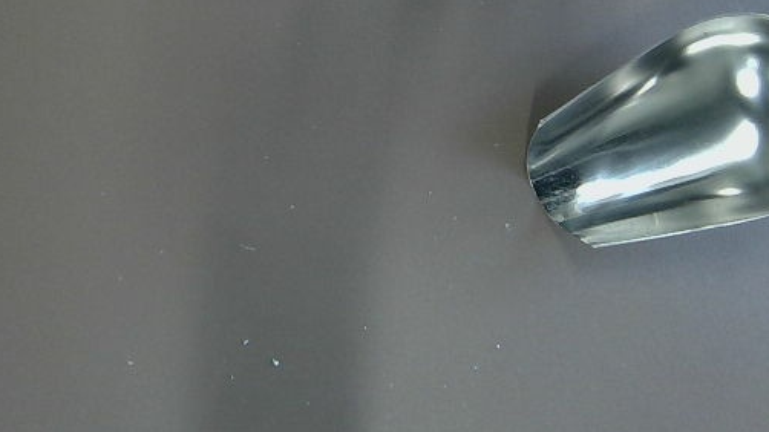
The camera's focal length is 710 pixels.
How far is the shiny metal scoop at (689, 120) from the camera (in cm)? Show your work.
Real size ≈ 9.5 cm
Edges: (674, 36), (709, 226)
Apparent size = sqrt((709 - 674)^2 + (226 - 36)^2) = 193 px
Depth = focal length * real size / apparent size = 710 * 9.5 / 193 = 34.9 cm
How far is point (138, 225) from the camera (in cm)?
39.2
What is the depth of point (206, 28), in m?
0.396
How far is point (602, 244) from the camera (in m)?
0.370
